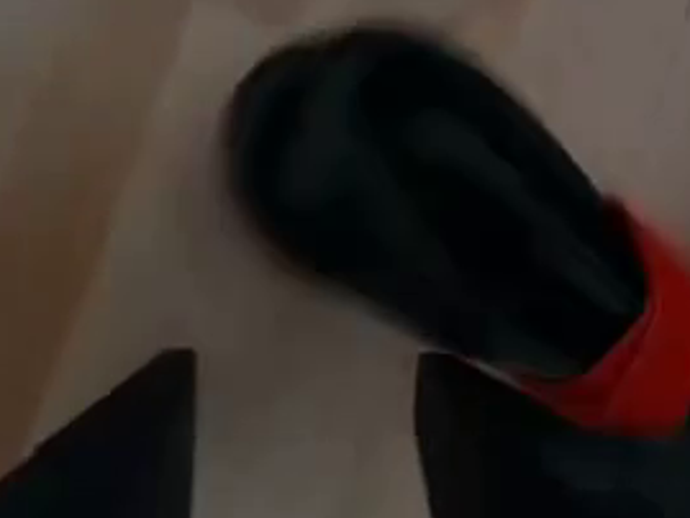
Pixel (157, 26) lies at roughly 0.106m from the camera.
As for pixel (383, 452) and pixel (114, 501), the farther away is pixel (383, 452).
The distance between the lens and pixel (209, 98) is 0.110m.
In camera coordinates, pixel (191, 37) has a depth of 0.108m.
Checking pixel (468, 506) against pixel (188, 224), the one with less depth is pixel (468, 506).
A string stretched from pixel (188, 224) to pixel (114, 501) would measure 0.053m.
